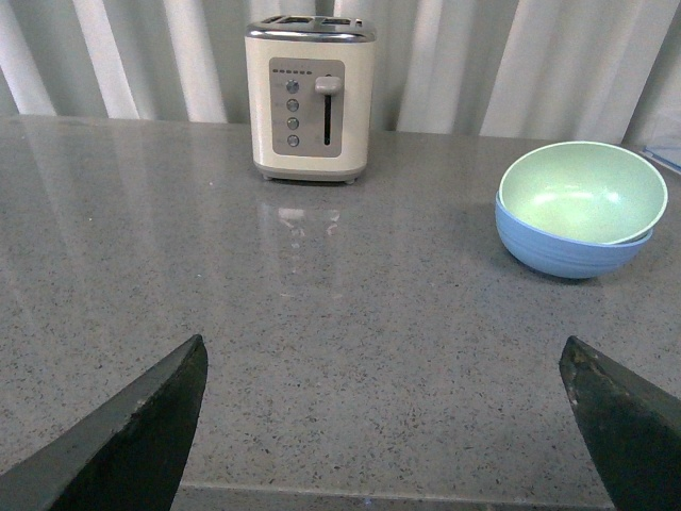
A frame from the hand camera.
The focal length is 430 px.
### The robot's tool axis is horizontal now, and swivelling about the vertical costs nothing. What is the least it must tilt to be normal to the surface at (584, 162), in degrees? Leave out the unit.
5

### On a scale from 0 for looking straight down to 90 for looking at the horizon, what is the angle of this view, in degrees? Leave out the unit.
59

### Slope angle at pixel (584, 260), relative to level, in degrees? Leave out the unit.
72

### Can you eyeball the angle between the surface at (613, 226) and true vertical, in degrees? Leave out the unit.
30

